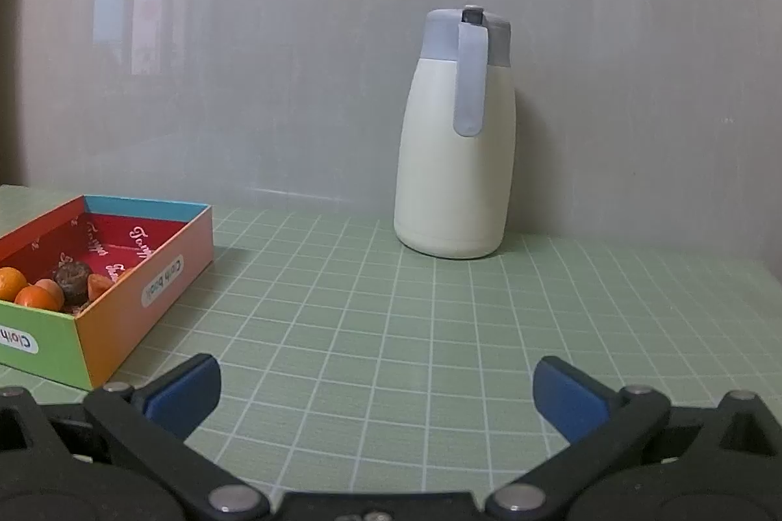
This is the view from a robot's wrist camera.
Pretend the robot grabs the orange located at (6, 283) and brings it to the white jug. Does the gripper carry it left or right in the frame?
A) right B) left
A) right

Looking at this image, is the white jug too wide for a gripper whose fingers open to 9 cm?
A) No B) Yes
B) Yes

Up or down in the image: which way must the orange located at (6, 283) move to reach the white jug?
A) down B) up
B) up

